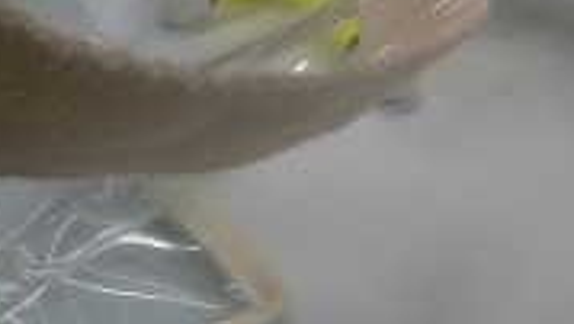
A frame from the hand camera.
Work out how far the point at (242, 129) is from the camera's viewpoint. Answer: 7.2 centimetres or so.
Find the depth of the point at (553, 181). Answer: It's about 26.0 centimetres away.
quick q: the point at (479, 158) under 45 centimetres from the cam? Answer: Yes
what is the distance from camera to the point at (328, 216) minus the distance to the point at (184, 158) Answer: by 14.8 centimetres
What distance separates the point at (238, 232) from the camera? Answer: It's roughly 20.6 centimetres from the lens.
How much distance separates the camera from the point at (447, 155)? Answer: 26.0 centimetres.
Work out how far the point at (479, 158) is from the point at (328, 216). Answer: I get 7.4 centimetres.
